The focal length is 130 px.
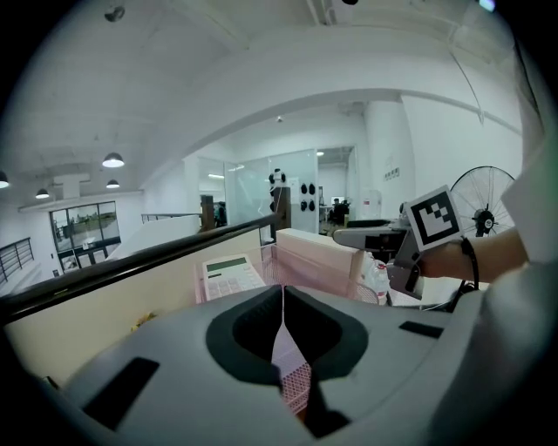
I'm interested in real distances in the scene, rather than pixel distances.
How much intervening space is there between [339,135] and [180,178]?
12.587 feet

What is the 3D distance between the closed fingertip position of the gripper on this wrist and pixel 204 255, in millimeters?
491

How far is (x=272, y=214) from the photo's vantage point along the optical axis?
1.17 metres

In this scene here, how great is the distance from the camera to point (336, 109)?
2346 mm

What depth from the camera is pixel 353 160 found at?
2.75m

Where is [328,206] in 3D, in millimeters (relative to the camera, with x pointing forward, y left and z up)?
(4924, -1826, 603)

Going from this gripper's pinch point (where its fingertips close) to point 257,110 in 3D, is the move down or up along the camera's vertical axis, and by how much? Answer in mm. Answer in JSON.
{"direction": "up", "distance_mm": 1300}

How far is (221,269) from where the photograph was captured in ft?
0.94

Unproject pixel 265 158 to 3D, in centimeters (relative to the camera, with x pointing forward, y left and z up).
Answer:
(344.3, 43.8, 177.2)

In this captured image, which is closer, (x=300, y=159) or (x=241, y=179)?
(x=300, y=159)

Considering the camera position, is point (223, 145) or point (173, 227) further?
point (223, 145)

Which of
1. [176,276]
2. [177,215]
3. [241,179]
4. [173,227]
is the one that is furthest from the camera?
[241,179]

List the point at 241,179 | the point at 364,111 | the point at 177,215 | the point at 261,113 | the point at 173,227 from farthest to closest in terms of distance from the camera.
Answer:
the point at 241,179
the point at 177,215
the point at 364,111
the point at 173,227
the point at 261,113

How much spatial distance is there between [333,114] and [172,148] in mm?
3715

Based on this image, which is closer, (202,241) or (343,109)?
(202,241)

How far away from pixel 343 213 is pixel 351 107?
132.21 inches

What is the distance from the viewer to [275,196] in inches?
54.05

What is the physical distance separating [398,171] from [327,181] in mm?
3727

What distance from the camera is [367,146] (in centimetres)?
235.3

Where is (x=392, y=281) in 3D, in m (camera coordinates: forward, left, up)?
(0.156, -0.172, -0.093)

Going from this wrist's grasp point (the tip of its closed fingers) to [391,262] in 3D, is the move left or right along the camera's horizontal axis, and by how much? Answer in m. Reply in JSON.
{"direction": "right", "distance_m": 0.154}

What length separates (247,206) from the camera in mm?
4002

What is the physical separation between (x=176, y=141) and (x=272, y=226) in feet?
8.95

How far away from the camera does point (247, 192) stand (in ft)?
12.83

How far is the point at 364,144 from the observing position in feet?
7.77

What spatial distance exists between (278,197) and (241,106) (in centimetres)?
124.2

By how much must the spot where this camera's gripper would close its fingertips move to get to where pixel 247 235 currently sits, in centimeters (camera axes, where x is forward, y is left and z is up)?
(61.5, 20.0, -2.7)
